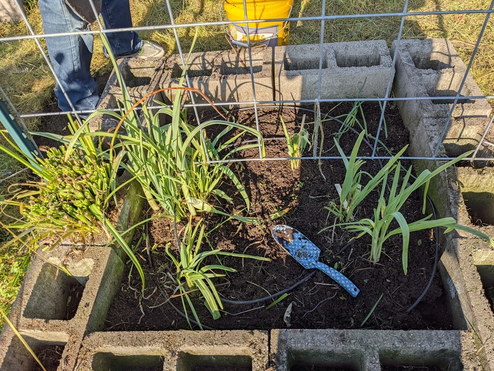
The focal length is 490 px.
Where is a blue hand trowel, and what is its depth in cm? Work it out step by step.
Pixel: (309, 255)
Edges: (273, 227), (357, 294)
Size in the image = √((357 − 273)² + (294 − 227)²) = 107 px
True size ≈ 27.5 cm
Depth = focal length × true size / size in the image = 490 × 27.5 / 107 = 125.9 cm
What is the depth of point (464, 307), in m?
1.113
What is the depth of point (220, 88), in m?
1.590
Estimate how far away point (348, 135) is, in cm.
153.6
